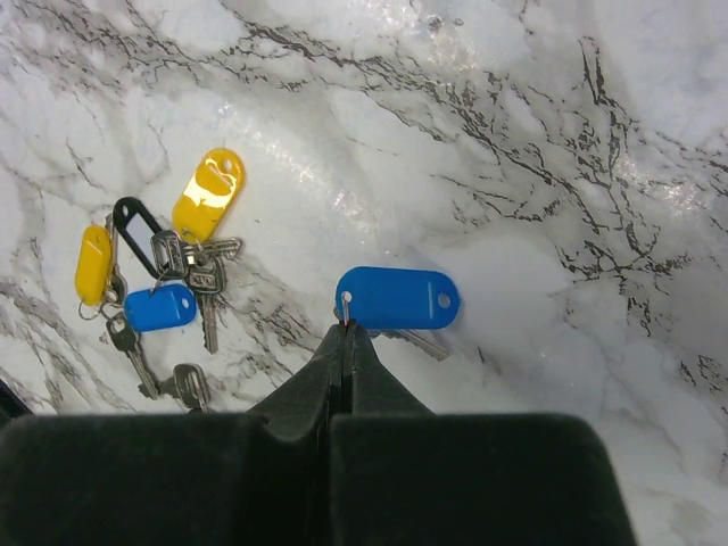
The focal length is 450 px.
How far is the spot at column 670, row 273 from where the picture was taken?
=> That's 5.7in.
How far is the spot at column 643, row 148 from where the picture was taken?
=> That's 5.5in.
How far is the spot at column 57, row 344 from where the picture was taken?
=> That's 11.0in.
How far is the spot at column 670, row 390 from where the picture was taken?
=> That's 6.0in.
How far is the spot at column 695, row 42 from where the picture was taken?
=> That's 5.0in.
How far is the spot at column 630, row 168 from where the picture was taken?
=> That's 5.6in.
